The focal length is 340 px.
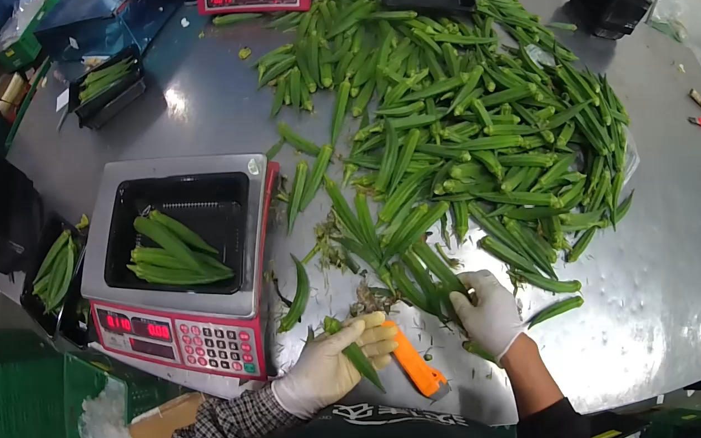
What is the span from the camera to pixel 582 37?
0.68m

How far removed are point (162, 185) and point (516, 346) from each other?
20.28 inches

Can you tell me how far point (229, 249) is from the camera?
408mm

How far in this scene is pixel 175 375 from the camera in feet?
1.50

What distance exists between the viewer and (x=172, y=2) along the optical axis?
0.70m

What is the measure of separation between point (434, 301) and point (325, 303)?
158 millimetres

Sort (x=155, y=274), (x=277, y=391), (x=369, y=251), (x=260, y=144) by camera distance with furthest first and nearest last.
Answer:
(x=260, y=144), (x=369, y=251), (x=155, y=274), (x=277, y=391)

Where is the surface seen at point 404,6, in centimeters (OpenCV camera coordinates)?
(10.9, -45.1, 61.4)

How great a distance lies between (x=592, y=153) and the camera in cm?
51.8

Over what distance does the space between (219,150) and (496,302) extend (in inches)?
20.20

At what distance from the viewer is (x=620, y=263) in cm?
48.2

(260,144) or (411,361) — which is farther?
(260,144)

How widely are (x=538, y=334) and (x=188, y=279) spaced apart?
0.51 metres

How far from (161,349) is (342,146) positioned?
1.427 ft

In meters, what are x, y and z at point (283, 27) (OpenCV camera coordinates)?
(-0.157, -0.425, 0.668)

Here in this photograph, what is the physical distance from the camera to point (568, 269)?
1.591 ft

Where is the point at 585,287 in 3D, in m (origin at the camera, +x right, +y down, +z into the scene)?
(0.401, 0.123, 0.475)

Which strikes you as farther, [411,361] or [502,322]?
[411,361]

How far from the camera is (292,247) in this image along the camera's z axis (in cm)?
52.1

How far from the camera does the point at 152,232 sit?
38.0cm

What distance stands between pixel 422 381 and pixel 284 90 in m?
0.54

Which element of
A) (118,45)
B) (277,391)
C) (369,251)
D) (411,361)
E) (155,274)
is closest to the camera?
(277,391)

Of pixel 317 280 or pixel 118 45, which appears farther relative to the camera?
pixel 118 45
